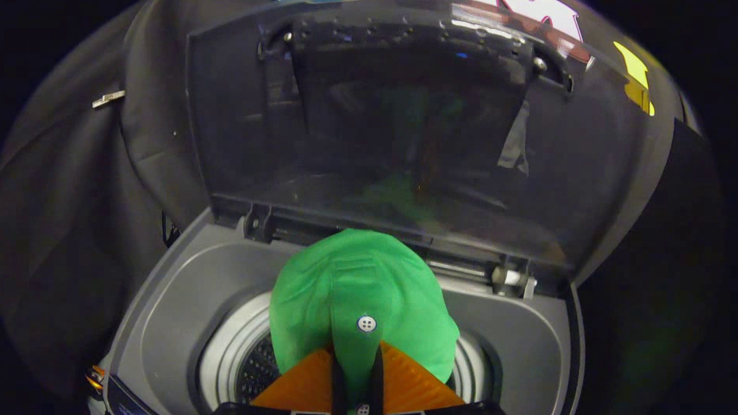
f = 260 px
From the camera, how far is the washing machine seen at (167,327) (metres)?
About 0.144 metres
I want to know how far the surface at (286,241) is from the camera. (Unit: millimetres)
About 222 millimetres
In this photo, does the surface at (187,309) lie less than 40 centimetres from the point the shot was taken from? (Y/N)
Y
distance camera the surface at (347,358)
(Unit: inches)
About 4.1 inches
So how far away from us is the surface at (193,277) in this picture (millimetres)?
About 188 millimetres
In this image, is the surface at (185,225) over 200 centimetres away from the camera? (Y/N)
N
